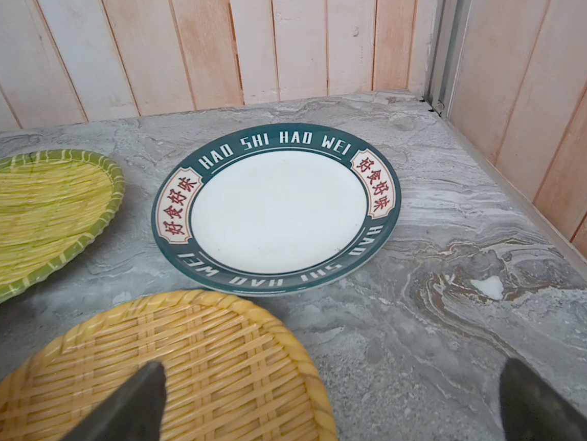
<question>What is the direct line distance between the surface at (109,214) and the surface at (479,138)? (Unit: millimeters)</question>
<answer>419 mm</answer>
<question>What is the direct line distance between the surface at (481,68) and the surface at (467,22)? (Unit: millimeters)</question>
<answer>61 mm</answer>
<question>What is the direct line distance between the surface at (53,1) and the surface at (109,284)? (Unit: millimeters)</question>
<answer>325 mm</answer>
<question>Which is at a greater distance from the camera, the surface at (467,22) or the surface at (109,214)?</question>
<answer>the surface at (467,22)</answer>
<question>Camera-wise, the surface at (481,68) or the surface at (109,284), which is closer?</question>
<answer>the surface at (109,284)</answer>
<question>the depth at the surface at (479,138)? (Unit: millimeters)</question>
<answer>417 mm</answer>
